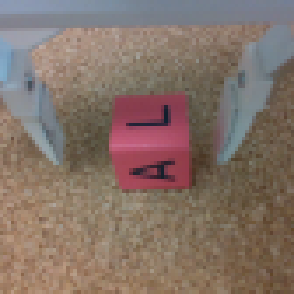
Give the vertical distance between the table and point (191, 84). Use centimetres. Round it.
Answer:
~0 centimeters
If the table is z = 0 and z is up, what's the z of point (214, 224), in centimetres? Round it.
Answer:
~0 centimeters
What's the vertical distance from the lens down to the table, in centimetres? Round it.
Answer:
~16 centimeters
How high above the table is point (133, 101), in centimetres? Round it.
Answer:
~3 centimeters
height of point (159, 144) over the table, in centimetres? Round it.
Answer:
~3 centimeters
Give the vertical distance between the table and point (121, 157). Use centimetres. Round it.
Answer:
~3 centimeters
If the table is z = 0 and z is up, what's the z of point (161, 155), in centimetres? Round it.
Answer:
~3 centimeters
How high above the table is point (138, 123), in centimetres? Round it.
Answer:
~3 centimeters
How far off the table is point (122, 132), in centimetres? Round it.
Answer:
~3 centimeters
